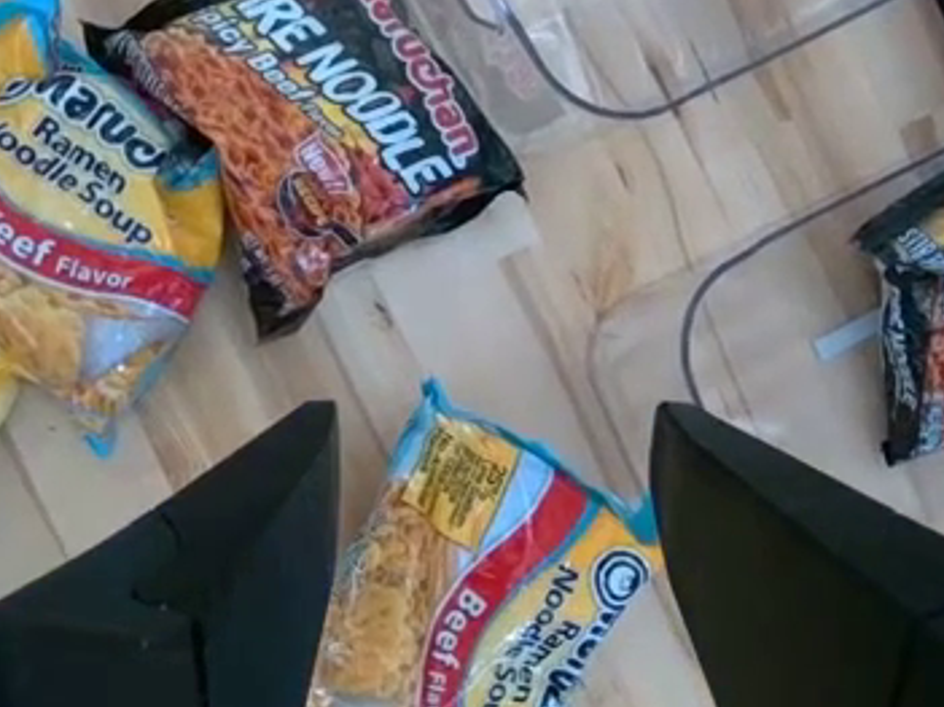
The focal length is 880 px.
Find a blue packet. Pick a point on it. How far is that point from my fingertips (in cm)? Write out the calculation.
Where the fingertips would meet: pixel (505, 441), depth ≈ 10.9 cm
Blue packet: pixel (474, 584), depth ≈ 29.9 cm
Forward = object depth − fingertip depth = 29.9 − 10.9 = 19.0 cm
Right of the fingertips ≈ 0.8 cm
Down from the fingertips ≈ 8.2 cm
Total distance = √(forward² + right² + down²) = √(19.0² + 0.8² + 8.2²) = 20.7 cm
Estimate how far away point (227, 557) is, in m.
0.07
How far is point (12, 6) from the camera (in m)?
0.29
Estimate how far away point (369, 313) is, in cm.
35.6
